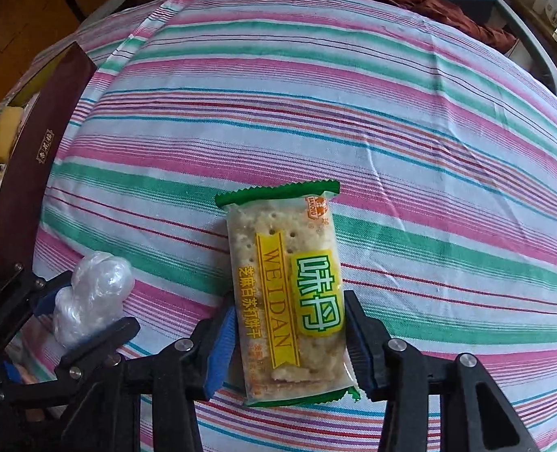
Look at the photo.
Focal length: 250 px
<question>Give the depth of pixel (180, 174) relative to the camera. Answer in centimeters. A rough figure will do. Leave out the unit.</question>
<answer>15</answer>
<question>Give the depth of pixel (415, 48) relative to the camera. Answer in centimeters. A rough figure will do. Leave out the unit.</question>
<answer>16</answer>
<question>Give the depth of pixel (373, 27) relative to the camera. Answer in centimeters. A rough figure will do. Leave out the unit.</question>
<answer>17</answer>
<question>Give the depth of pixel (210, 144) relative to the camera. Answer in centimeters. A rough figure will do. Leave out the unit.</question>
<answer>15</answer>
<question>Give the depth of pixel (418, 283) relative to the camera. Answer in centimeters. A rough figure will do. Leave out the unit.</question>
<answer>12</answer>
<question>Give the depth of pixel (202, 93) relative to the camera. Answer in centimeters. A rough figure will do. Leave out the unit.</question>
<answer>16</answer>
